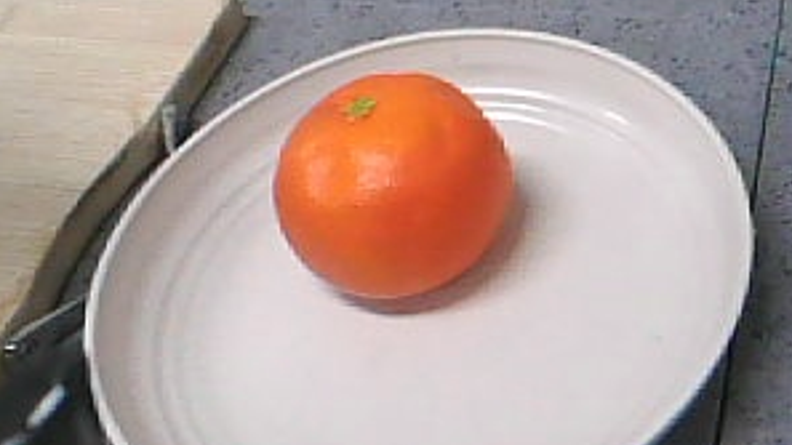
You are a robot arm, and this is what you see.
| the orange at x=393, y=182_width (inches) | 2.7 |
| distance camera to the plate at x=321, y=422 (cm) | 37.0 |
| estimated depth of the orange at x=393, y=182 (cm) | 36.9 |
